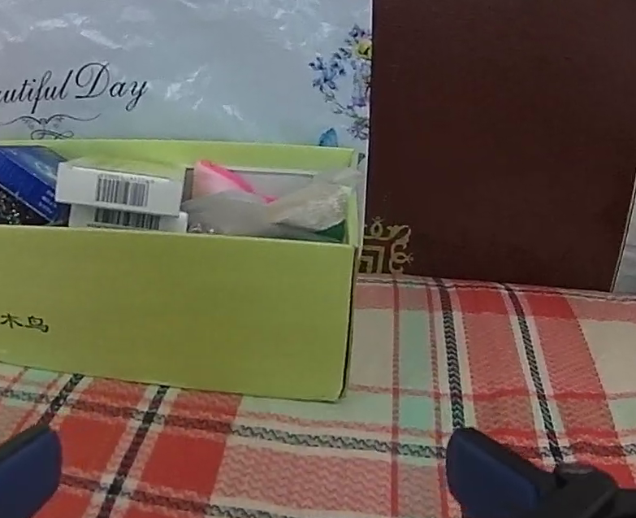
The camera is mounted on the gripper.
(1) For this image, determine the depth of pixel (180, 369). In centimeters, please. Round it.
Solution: Looks like 30 cm.
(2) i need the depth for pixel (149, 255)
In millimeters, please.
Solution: About 271 mm.
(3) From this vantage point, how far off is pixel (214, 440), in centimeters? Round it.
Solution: 28 cm, roughly.
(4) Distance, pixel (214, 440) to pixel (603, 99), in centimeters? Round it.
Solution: Around 35 cm.
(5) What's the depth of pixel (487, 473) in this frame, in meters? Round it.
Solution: Close to 0.11 m.
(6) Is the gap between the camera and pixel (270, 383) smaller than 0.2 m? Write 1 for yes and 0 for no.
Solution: 0
